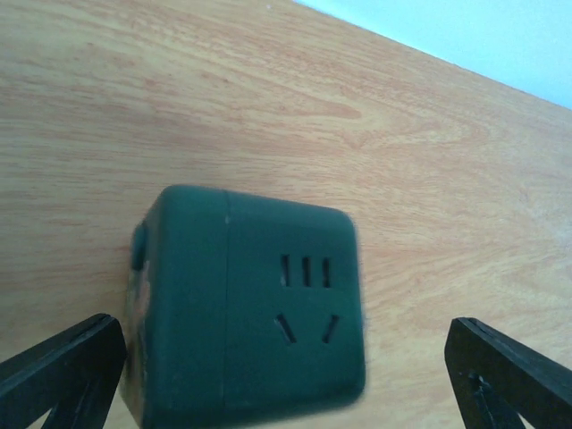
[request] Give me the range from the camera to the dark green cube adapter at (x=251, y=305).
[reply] 8.0 cm
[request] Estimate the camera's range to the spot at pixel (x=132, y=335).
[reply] 9.5 cm
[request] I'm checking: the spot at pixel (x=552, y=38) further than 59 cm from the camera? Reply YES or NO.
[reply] NO
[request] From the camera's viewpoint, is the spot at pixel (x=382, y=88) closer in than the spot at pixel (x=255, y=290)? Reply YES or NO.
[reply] NO
